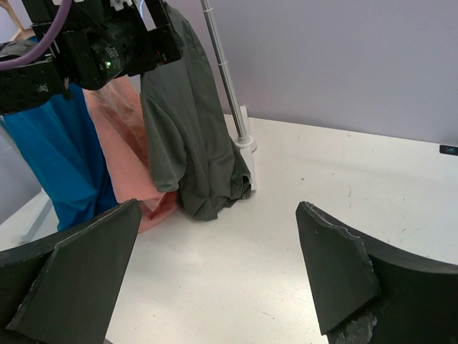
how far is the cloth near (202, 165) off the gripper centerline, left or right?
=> left 2 in
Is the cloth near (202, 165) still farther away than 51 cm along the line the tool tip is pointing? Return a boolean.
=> false
